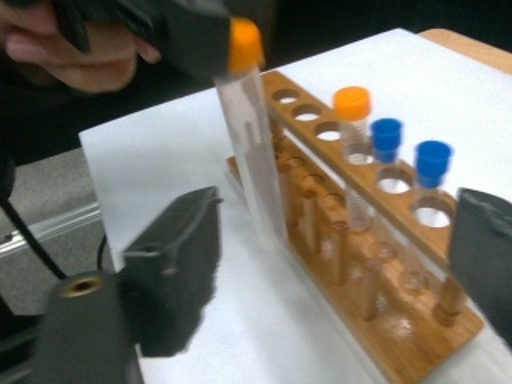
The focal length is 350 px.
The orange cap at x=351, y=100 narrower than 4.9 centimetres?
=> Yes
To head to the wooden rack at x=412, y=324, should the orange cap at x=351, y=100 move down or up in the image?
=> Down
